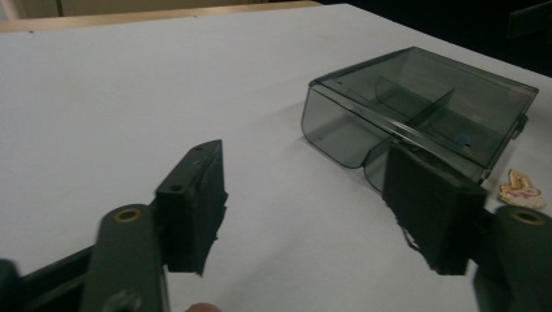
Is the gap between the camera and the trinket @ [521, 189] smaller than 440 millimeters? True or false? Answer: True.
Is the gap between the camera and pixel [68, 77] smaller than 400 millimeters? True or false? Answer: True.
Is the gap between the camera and pixel [147, 59] smaller than 660 millimeters? True or false? Answer: True.
Is the gap between the camera and pixel [374, 230] smaller than 96 millimeters? True or false? Answer: False.
Is the gap between the camera and pixel [146, 83] smaller than 400 millimeters? True or false? Answer: True.
Is the gap between the camera and pixel [221, 57] smaller than 720 millimeters? True or false? Answer: True.
